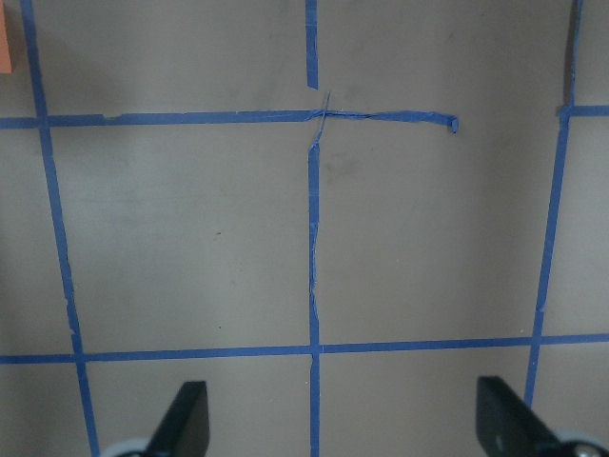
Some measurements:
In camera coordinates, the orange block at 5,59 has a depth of 376 millimetres.
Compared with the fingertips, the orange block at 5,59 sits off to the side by 273 millimetres left.
